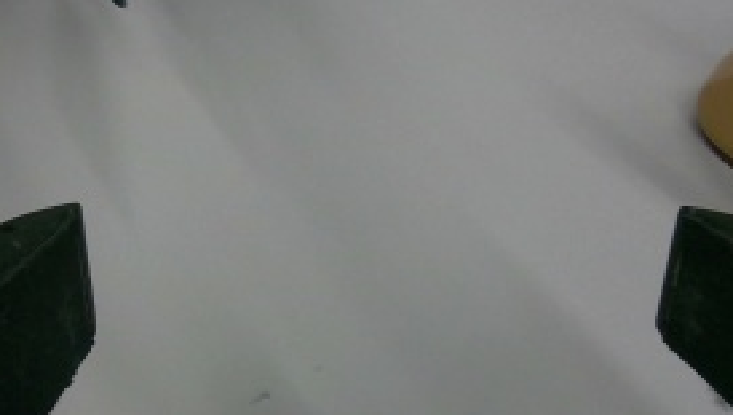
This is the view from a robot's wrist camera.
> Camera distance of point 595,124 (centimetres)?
24.8 cm
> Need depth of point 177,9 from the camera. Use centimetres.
27.1 cm
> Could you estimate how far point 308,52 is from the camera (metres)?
0.261 m
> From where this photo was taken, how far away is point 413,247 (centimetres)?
20.6 cm
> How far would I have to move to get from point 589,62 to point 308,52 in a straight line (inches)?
5.0 in
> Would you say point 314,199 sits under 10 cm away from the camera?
no
